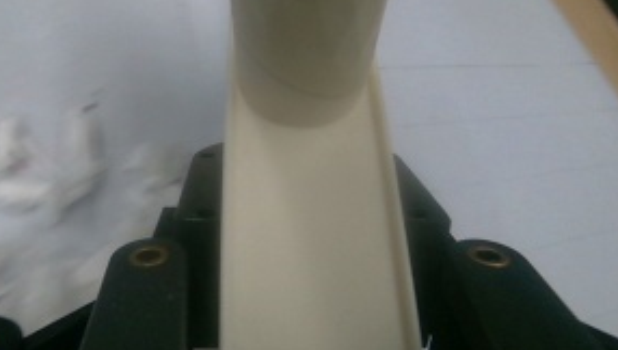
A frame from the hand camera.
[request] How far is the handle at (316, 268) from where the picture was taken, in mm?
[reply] Looking through the camera, the handle at (316, 268) is about 76 millimetres away.
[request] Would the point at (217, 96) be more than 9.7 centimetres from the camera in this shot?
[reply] Yes
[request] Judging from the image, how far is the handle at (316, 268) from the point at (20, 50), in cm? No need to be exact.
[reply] The Euclidean distance from the handle at (316, 268) to the point at (20, 50) measures 13 centimetres.
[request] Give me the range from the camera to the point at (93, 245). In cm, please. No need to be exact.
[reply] The point at (93, 245) appears at a camera distance of 13 centimetres.
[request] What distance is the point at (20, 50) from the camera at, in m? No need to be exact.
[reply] The depth of the point at (20, 50) is 0.15 metres.
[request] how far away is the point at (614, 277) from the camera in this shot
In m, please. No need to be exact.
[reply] In camera coordinates, the point at (614, 277) has a depth of 0.21 metres.
